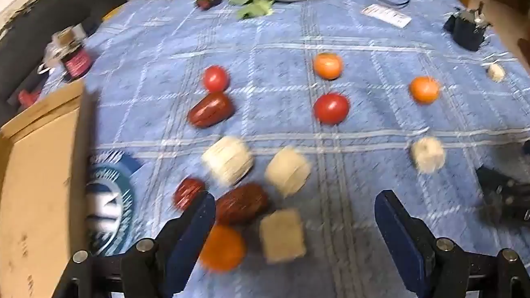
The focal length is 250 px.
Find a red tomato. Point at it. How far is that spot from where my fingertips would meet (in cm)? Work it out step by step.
Where the fingertips would meet: pixel (294, 192), depth ~ 13.1 cm
Red tomato: pixel (330, 107), depth ~ 22.5 cm
Forward = object depth - fingertip depth = 22.5 - 13.1 = 9.4 cm
Right of the fingertips ~ 3.3 cm
Down from the fingertips ~ -5.3 cm
Distance = sqrt(forward**2 + right**2 + down**2) = sqrt(9.4**2 + 3.3**2 + (-5.3)**2) = 11.3 cm
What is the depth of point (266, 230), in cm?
15.3
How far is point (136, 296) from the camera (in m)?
0.045
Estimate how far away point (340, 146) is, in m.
0.222
